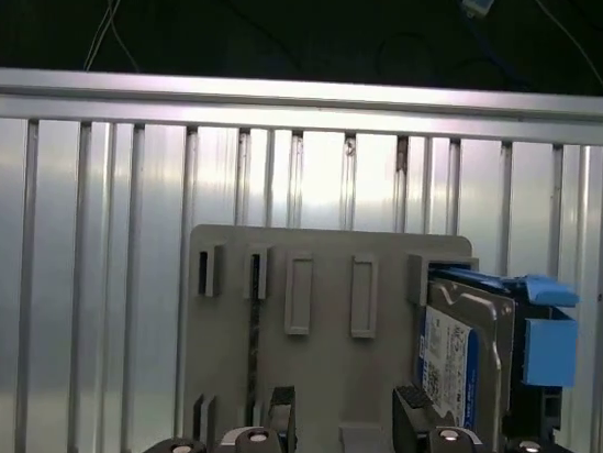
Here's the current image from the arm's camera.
Question: What's the length of the vector from the grey tray at <321, 288> to point <296, 277>? (Unit: centimetres)
Answer: My estimate is 2.1 cm.

Question: Quick one: point <445, 289> or the grey tray at <321, 288>, which is farther out from the camera?
Answer: The grey tray at <321, 288> is deeper.

Question: Work out how far the disk at <464, 354> is from the camera's viewpoint. (Unit: centimetres)
Answer: The disk at <464, 354> sits about 21.6 cm away.

Question: How far is point <486, 29> from where the picture was taken? (Unit: centimetres)
Answer: It's roughly 115.3 cm from the lens.

Question: How far is the disk at <464, 354> away from point <598, 271>? (Unit: centimetres)
Answer: Close to 18.4 cm.

Question: Please compute the straight-line distance between point <590, 177> and point <368, 159>. (Unit: centimetres)
Answer: It's about 17.1 cm.

Question: Looking at this photo, what's the depth of point <598, 271>? (Unit: centimetres)
Answer: It's 32.3 cm away.

